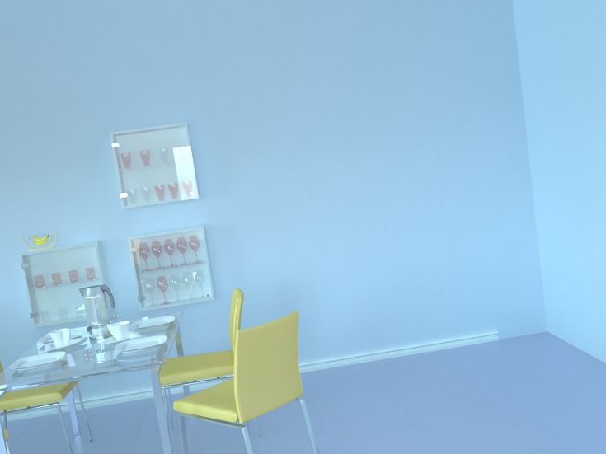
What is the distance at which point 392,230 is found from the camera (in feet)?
15.2

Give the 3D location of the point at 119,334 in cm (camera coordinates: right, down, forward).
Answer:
(-86, 50, 339)

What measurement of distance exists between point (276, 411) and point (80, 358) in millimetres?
1194

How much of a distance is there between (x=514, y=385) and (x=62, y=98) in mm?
3059

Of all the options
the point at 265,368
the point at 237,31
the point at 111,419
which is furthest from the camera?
the point at 237,31

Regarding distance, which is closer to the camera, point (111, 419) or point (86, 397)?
point (111, 419)

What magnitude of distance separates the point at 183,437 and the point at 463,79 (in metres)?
2.85

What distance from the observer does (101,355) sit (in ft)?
10.4

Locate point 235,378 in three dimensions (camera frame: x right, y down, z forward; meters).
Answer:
(-0.26, 0.58, 2.78)

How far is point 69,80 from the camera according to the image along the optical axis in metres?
4.39

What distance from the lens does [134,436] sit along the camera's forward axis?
12.6 feet

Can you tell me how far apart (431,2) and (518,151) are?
42.4 inches

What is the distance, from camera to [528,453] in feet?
9.64

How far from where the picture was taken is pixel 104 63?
440 cm

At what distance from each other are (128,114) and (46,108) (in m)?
0.48

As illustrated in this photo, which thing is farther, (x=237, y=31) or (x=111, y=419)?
(x=237, y=31)

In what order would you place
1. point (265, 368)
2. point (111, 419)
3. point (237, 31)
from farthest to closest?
point (237, 31)
point (111, 419)
point (265, 368)

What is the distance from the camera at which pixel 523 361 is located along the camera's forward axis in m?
4.20

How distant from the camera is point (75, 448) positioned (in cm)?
377

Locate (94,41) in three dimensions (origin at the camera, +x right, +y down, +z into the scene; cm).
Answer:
(-124, -110, 439)

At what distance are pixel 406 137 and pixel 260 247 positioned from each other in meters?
1.15

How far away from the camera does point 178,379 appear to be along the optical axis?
3500 millimetres
